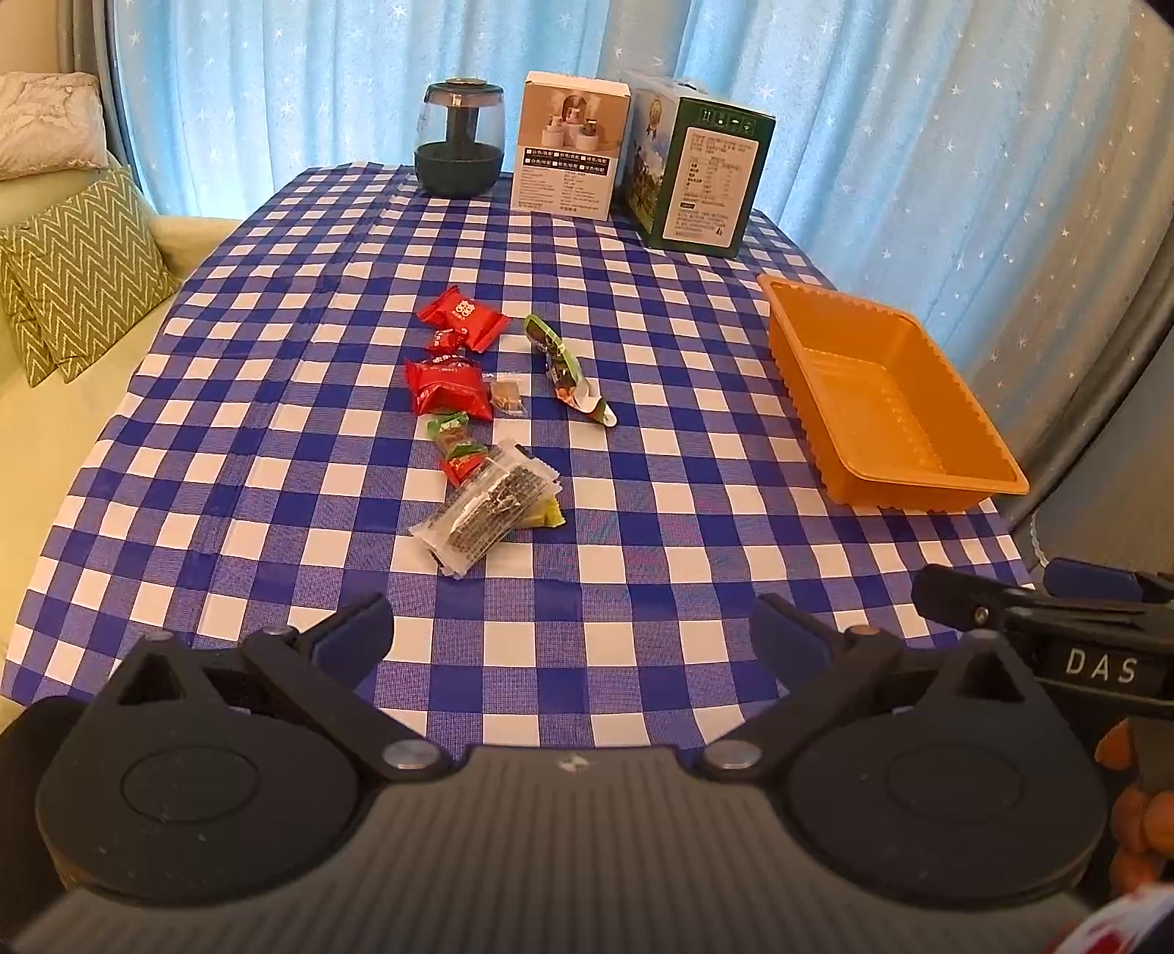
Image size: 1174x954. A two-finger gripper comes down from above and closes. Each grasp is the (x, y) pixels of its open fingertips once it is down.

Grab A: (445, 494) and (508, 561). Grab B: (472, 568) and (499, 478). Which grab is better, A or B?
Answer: A

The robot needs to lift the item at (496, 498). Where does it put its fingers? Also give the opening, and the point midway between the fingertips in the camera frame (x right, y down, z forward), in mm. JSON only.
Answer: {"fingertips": [[434, 503], [541, 537]], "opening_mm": 70, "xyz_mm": [-52, 34, 330]}

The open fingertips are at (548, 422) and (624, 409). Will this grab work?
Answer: No

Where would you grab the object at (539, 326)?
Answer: [[528, 388], [599, 374]]

